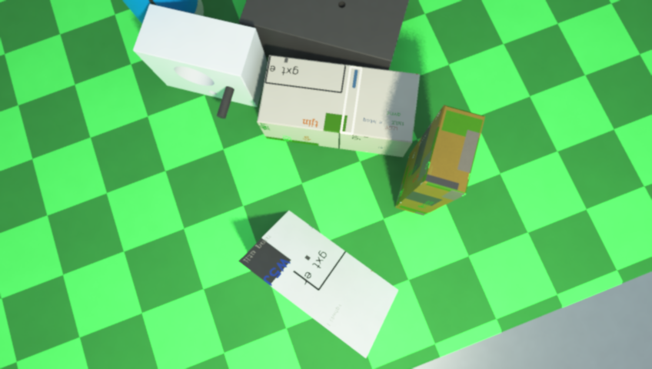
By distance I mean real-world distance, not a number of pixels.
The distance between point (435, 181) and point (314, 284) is 116 mm.
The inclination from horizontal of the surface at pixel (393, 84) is 0 deg.
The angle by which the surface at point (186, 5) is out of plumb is 0 deg.
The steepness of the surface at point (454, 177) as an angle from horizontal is 0 deg.
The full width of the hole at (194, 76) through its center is 29 mm.
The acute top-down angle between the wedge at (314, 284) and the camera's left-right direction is 36 deg.
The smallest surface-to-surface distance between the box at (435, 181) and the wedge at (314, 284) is 48 mm.
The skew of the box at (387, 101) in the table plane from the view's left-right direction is 8 deg.
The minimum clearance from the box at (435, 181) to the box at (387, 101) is 4 mm.
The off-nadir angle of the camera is 10 deg.
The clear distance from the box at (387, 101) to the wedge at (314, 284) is 53 mm.
